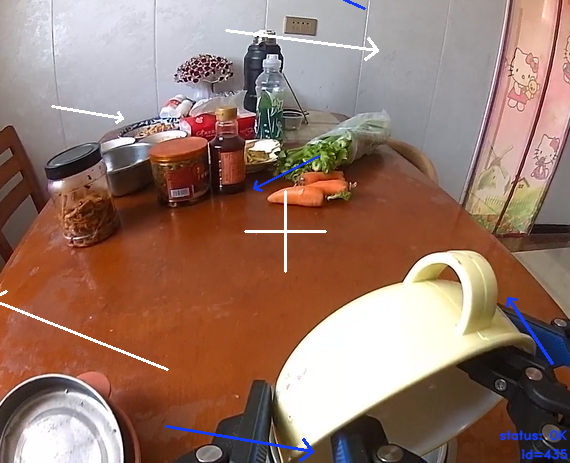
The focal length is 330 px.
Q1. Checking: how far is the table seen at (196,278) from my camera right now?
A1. Approximately 394 mm.

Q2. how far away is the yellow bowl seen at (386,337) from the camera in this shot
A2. The yellow bowl seen at (386,337) sits about 84 mm away.

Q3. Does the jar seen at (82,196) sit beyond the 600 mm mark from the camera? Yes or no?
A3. no

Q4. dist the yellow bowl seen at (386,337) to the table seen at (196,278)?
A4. roughly 339 mm

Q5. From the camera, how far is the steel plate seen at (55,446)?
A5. 178 mm.

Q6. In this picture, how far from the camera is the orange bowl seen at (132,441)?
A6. It's roughly 182 mm from the lens.

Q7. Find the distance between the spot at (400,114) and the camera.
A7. Maybe 1416 mm.

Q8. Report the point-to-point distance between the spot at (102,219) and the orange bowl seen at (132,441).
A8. It comes to 363 mm.

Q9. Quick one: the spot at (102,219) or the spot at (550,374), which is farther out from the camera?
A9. The spot at (102,219).

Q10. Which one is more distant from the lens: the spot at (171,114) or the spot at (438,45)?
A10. Farther: the spot at (438,45)

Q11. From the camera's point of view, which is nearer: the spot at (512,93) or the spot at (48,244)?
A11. The spot at (48,244), by the look of it.

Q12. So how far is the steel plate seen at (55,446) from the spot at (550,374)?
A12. It comes to 319 mm.

